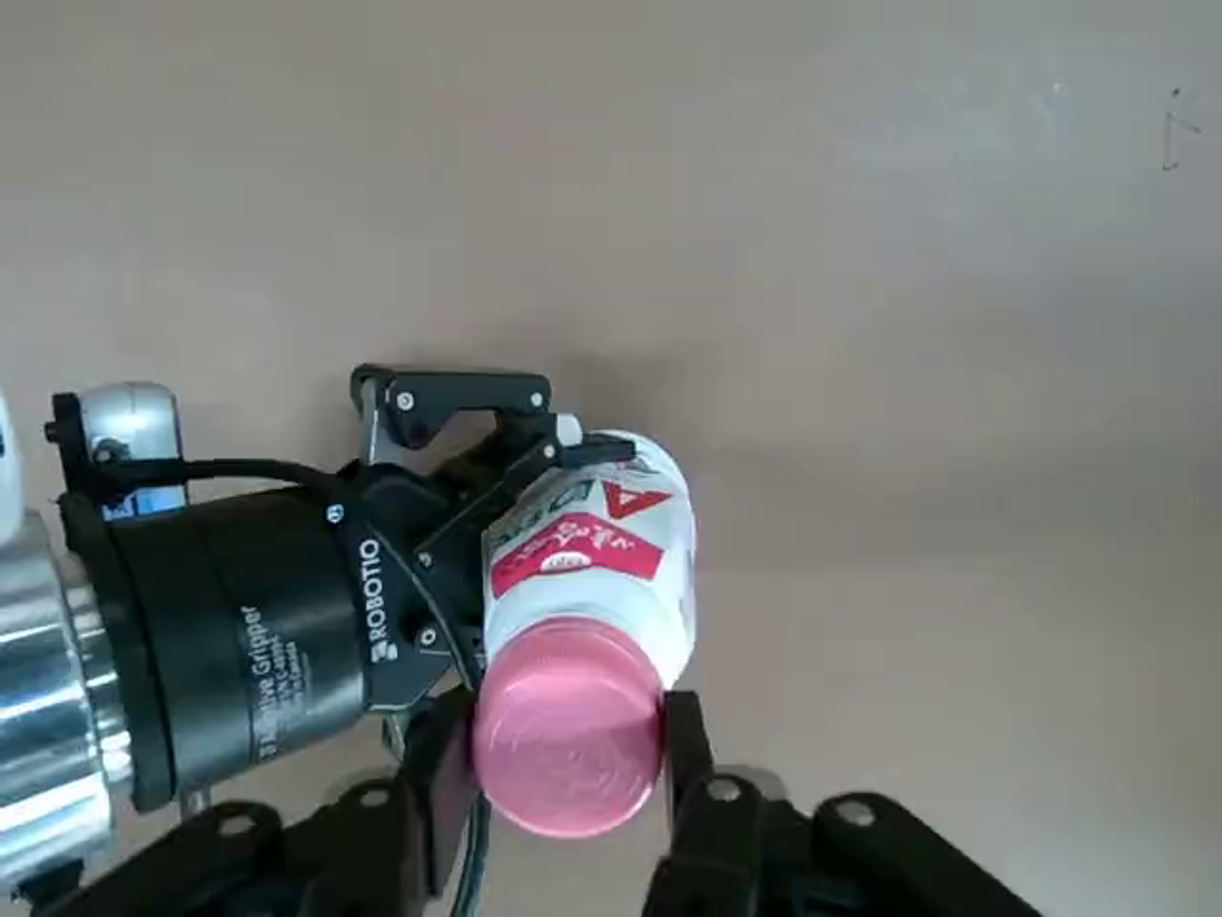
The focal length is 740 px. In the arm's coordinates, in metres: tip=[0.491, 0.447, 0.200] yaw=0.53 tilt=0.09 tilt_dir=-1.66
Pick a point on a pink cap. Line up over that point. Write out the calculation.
Pink cap: at (568, 742)
Spot straight below the gripper: (573, 720)
Offset right in the picture ≈ 0.001 m
Offset up in the picture ≈ 0.003 m
Picture right, in the arm's axes = (cos(yaw), sin(yaw)) = (cos(0.53), sin(0.53)) = (0.863, 0.506)
Picture up, in the arm's axes = (-sin(yaw), cos(yaw)) = (-0.506, 0.863)
Move = offset right · picture right + offset up · picture up = 0.001 · (0.863, 0.506) + 0.003 · (-0.506, 0.863) = (-0.001, 0.003) m
Target = tip + move = (0.491, 0.447) + (-0.001, 0.003) = (0.490, 0.450) m
Distance to move = √((-0.001)² + 0.003²) = 0.003 m
Lined up before moving (within 0.02 m)? 0.003 < 0.02, so yes
